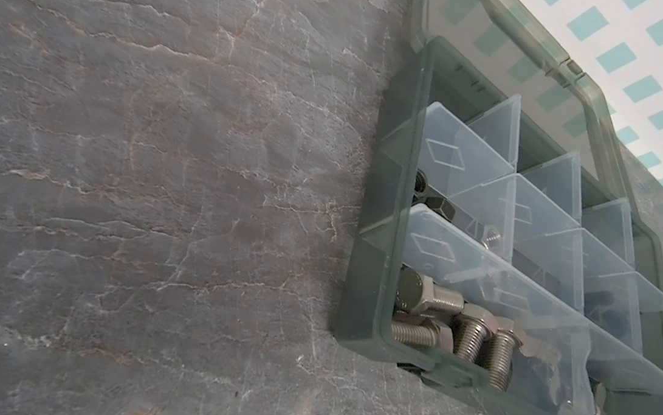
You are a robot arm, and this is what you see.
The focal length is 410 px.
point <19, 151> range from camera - 6.4 inches.
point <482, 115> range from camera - 12.6 inches.
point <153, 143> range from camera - 7.8 inches.
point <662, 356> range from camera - 14.0 inches.
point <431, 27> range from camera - 14.4 inches.
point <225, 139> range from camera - 8.8 inches.
